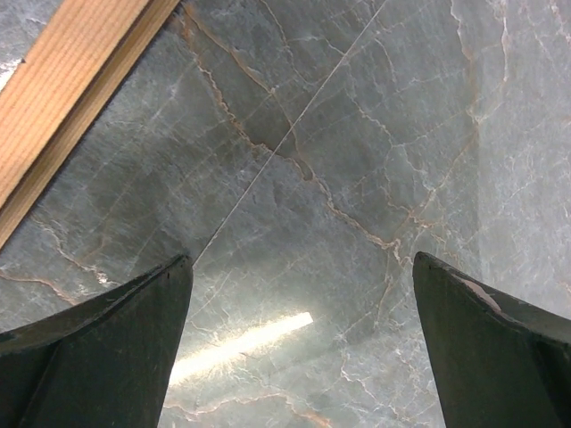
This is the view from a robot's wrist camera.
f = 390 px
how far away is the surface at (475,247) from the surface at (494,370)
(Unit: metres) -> 0.121 metres.
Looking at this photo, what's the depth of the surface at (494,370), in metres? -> 0.082 metres.
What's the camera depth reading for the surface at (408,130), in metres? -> 0.157 metres.
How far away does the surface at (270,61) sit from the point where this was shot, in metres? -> 0.134 metres.
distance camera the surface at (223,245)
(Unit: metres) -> 0.154 metres.
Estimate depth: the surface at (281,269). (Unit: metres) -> 0.165 metres.
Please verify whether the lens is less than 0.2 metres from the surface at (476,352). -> Yes.
